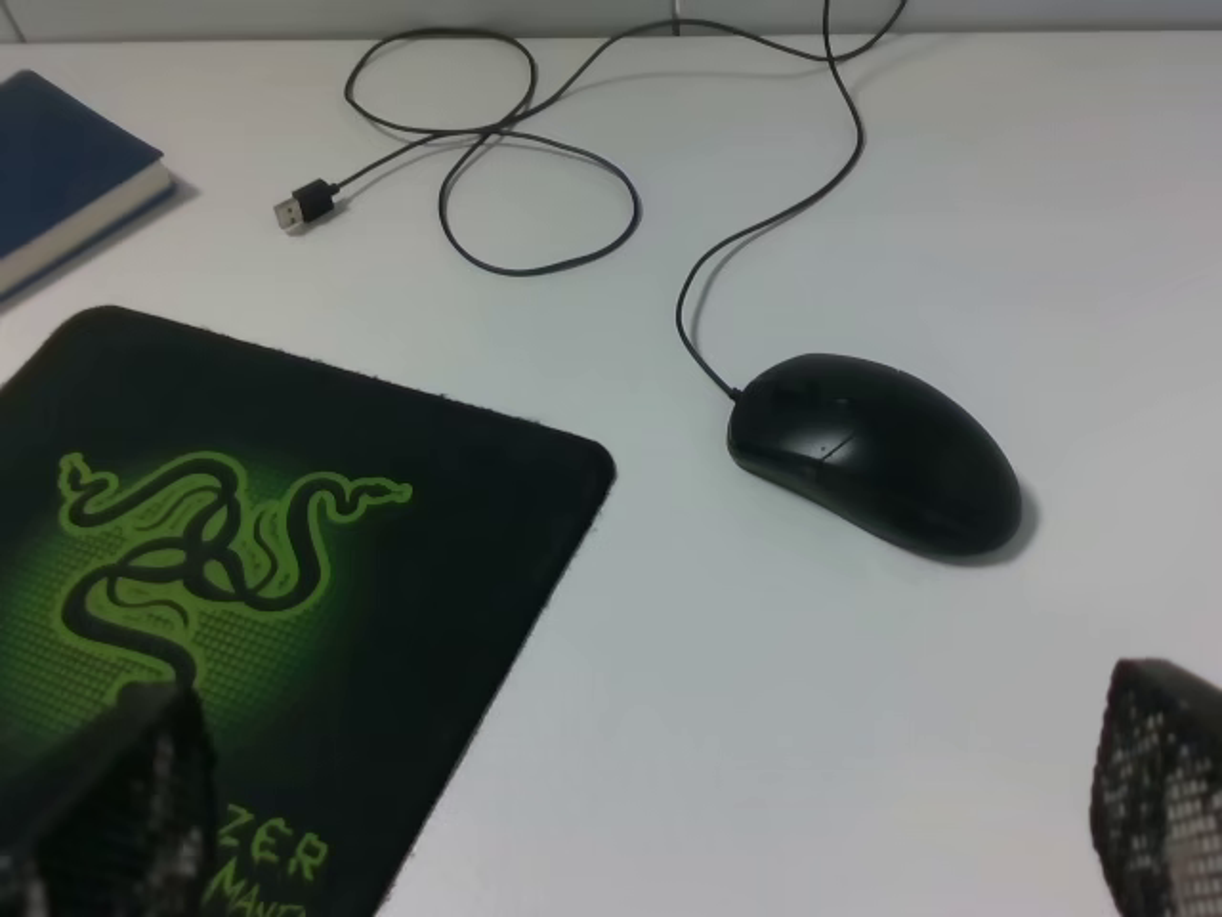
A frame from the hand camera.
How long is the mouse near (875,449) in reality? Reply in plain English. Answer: That's around 112 mm.
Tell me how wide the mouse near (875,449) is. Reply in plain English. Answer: That'd be about 60 mm.
